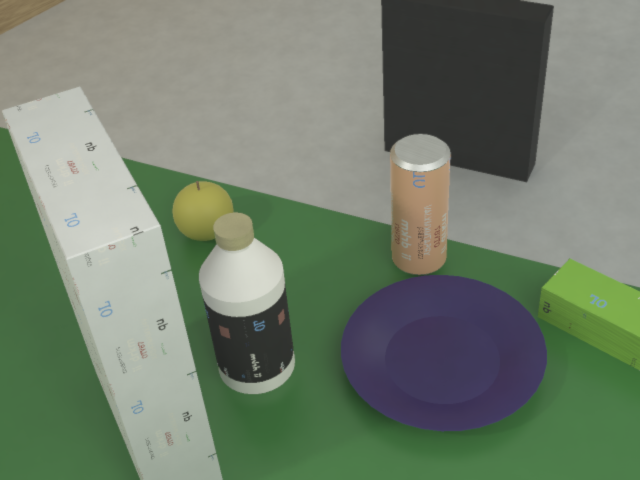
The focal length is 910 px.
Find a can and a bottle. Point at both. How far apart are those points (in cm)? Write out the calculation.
Can: pixel (419, 203), depth ≈ 81.3 cm
Bottle: pixel (247, 308), depth ≈ 71.5 cm
Difference in the image plane ≈ 16.9 cm
Depth difference = 81.3 - 71.5 = 9.8 cm
Straight-line distance = √(difference in the image plane² + depth difference²) = √(16.9² + 9.8²) = 19.5 cm
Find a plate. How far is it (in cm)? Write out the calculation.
Position in the image: (443, 353)
Edge pixels: (341, 353), (546, 353)
Size in pixels = 546 - 341 = 205 px
Actual size ≈ 17.4 cm
Distance from the camera = focal length · actual size / size in pixels = 910 · 17.4 / 205 = 77.2 cm
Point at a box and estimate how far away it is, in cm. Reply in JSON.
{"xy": [116, 284], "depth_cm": 53.9}
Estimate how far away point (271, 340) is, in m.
0.749
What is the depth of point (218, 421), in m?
0.767
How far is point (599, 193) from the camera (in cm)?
238.3
